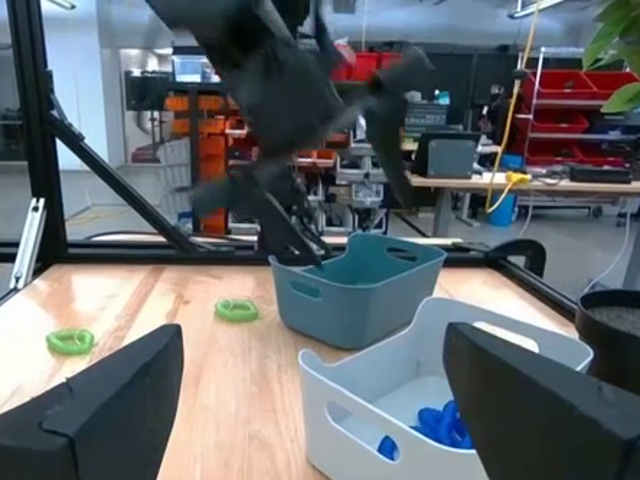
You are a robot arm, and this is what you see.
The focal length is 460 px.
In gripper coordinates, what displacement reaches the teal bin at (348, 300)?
right by 72 mm / down by 145 mm / forward by 327 mm
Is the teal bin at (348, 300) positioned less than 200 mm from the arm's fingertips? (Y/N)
N
